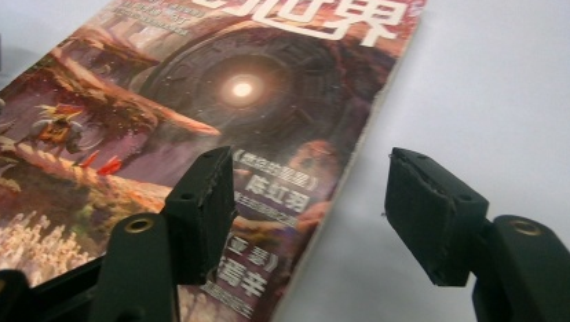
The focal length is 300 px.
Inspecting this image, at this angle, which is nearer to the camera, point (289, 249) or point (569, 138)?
point (289, 249)

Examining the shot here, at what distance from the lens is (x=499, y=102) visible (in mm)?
146

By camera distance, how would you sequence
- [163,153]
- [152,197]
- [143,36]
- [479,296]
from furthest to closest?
[143,36] → [163,153] → [152,197] → [479,296]

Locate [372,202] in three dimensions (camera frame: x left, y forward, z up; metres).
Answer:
(-0.036, 0.125, -0.017)

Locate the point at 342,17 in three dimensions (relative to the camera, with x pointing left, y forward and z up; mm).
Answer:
(-33, 171, 83)

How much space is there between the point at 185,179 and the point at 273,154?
0.056 meters

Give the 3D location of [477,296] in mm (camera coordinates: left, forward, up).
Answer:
(-42, 65, -30)

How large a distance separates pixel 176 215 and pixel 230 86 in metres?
0.096

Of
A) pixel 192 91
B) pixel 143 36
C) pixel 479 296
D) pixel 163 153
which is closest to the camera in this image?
pixel 479 296

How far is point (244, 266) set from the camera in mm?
108

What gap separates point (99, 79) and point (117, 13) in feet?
0.182

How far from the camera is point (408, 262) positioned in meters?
0.113

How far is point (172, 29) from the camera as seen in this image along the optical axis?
0.565 ft

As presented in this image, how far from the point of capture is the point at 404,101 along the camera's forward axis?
0.149 meters

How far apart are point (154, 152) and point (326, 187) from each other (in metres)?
0.077

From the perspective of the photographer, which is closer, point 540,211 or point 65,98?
point 540,211

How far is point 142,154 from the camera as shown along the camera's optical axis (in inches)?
5.20

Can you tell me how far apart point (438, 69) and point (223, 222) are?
0.140 meters

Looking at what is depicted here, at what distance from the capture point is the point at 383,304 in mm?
106

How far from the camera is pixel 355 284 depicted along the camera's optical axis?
0.110 m

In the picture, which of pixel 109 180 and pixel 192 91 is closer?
pixel 109 180

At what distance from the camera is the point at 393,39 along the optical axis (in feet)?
0.521

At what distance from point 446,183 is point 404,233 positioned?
0.021 metres
